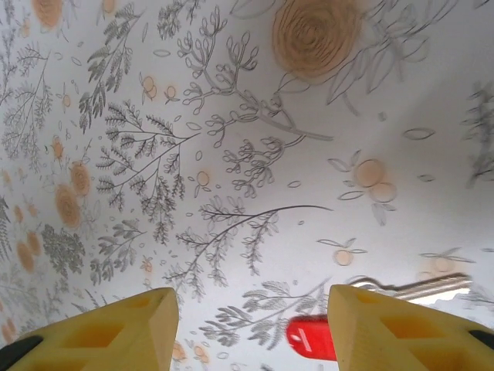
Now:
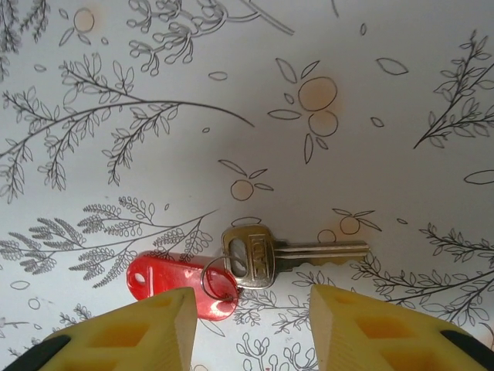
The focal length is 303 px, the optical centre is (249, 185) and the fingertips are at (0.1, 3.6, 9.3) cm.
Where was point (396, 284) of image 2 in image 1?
out of view
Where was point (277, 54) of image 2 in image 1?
[327, 156]
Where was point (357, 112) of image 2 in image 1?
[406, 175]
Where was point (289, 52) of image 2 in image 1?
[335, 152]
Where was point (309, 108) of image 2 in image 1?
[367, 185]
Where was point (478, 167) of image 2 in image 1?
out of view
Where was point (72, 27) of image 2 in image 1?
[198, 184]
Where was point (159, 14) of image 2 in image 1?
[242, 159]
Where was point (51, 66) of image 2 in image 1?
[194, 211]
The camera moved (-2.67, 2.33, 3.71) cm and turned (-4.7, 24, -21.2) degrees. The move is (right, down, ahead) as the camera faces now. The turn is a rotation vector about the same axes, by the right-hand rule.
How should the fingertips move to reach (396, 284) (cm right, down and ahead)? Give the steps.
Same point in image 1: out of view, so can't triangulate
Depth ≈ 10.4 cm
Right of the camera = (x − centre x) × depth ÷ focal length = (396 − 249) × 10.4 ÷ 303 = 5.0 cm
Down from the camera = (y − centre y) × depth ÷ focal length = (284 − 185) × 10.4 ÷ 303 = 3.4 cm
From the fingertips = (right, down, depth) − fingertips = (5.0, 3.4, 10.4) − (0.1, 3.6, 9.3) = (4.9, -0.2, 1.1) cm
If I closed now, would that point be between the fingertips? no
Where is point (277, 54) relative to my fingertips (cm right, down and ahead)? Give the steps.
Same point in image 1: (327, 156)
Lens distortion: small
Without the rotation = (327, 156) rotated by (4.7, -24, 21.2) degrees = (211, 138)
Shift in y = 138 − 54 = 84 px
Pixels from centre = 138 − 185 = -47 px
Depth = (focal length × move down − pixels from centre × move ahead) ÷ shift = (303 × 2.33 − (-47) × 3.71) ÷ 84 = (705.99 − (-174.37)) ÷ 84 = 880.36 ÷ 84 = 10.5 cm
Right of the camera = (x − centre x) × depth ÷ focal length = (277 − 249) × 10.5 ÷ 303 = 1.0 cm
Down from the camera = (y − centre y) × depth ÷ focal length = (54 − 185) × 10.5 ÷ 303 = -4.5 cm
From the fingertips = (right, down, depth) − fingertips = (1.0, -4.5, 10.5) − (0.1, 3.6, 9.3) = (0.9, -8.1, 1.2) cm
If I closed now, would that point be between the fingertips? no
